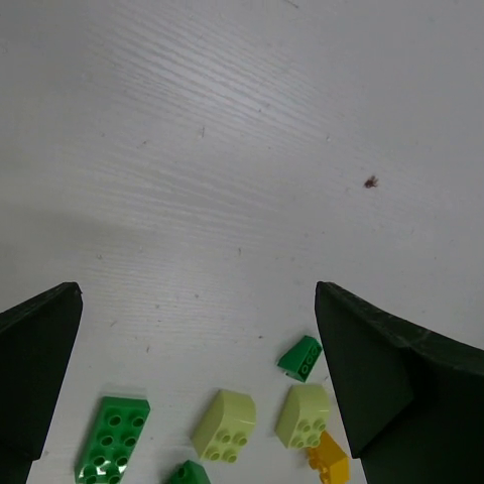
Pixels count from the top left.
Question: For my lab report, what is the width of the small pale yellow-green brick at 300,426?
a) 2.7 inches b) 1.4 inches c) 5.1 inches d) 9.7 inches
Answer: b

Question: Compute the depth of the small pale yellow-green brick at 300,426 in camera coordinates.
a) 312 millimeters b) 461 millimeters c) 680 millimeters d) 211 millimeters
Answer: a

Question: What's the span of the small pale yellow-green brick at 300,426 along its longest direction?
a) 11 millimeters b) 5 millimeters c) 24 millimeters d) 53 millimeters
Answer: d

